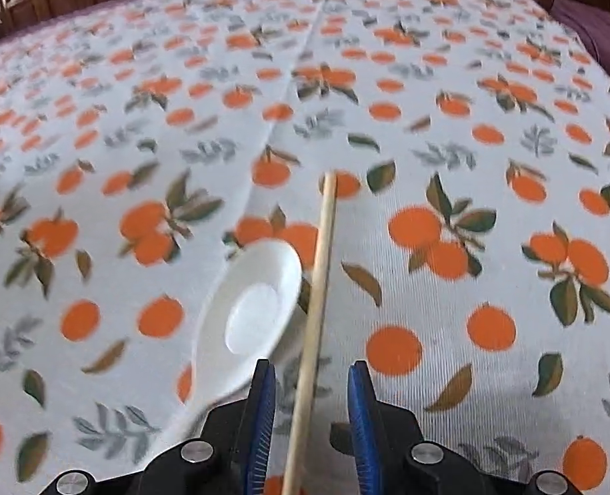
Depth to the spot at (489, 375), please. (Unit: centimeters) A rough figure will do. Roughly 14 centimeters
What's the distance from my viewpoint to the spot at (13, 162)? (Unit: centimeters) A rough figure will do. Roughly 27 centimeters
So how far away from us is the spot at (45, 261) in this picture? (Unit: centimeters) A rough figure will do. Roughly 19 centimeters
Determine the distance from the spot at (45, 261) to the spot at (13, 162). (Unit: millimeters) Roughly 145 millimeters
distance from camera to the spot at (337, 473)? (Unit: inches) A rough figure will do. Roughly 5 inches
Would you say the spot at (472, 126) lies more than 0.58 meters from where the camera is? No
